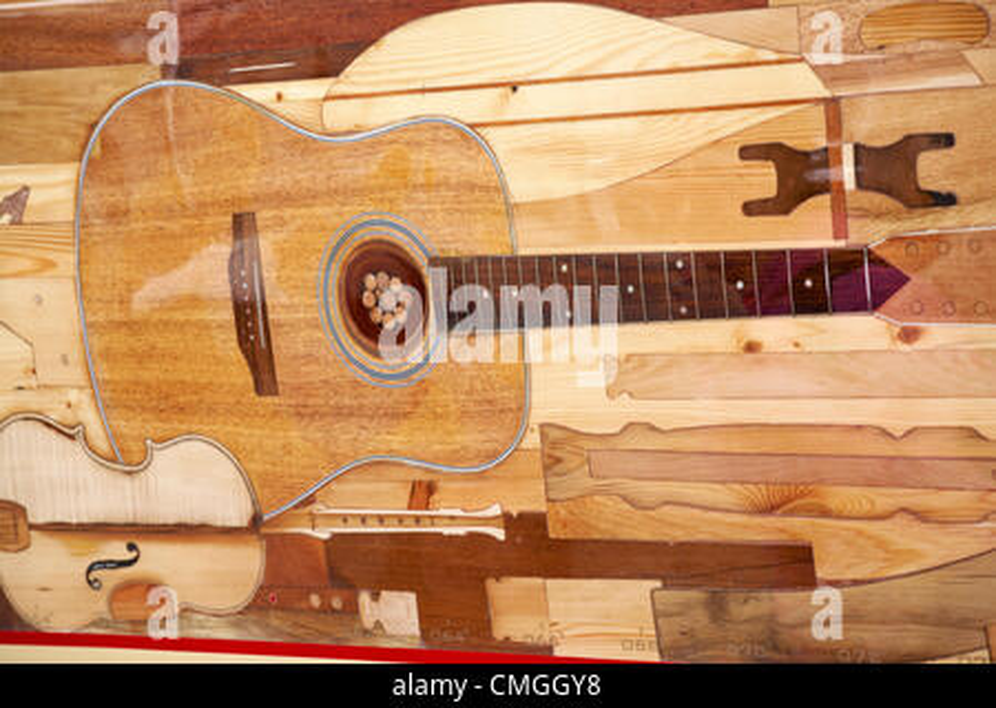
1. Range to the guitar body?
4.6 ft
2. What's the length of the vector from the guitar fretboard at (667, 284) to the wooden bracket at (866, 173)?
0.7 ft
3. For this image, determine the depth of the wooden bracket.
4.2 ft
4. Let me check the distance from the guitar body at (291, 253) to the surface at (583, 111).
1.1 ft
